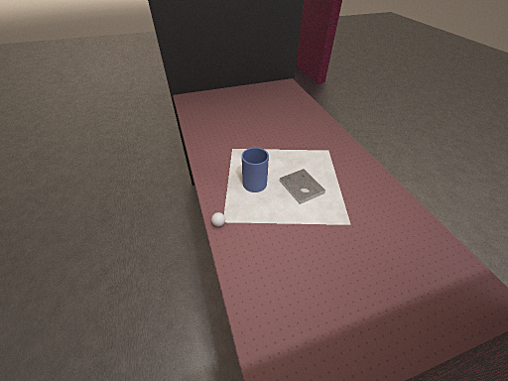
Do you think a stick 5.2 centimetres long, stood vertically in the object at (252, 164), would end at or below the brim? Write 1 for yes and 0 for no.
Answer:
1
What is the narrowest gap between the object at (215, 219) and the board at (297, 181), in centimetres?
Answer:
23.0 centimetres
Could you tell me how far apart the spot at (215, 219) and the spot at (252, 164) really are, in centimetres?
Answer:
19.1 centimetres
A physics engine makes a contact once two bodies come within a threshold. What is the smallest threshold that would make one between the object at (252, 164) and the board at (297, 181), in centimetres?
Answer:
4.3 centimetres
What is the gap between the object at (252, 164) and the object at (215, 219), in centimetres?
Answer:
13.4 centimetres
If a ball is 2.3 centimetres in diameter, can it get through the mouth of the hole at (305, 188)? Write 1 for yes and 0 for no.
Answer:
1
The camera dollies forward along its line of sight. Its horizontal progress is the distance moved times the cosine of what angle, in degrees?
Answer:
47 degrees
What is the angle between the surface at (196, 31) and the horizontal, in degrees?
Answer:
90 degrees
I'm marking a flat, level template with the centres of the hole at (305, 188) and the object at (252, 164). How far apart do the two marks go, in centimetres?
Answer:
16.6 centimetres
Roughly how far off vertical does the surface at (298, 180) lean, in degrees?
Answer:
89 degrees
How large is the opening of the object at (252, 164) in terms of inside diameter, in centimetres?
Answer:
7.4 centimetres
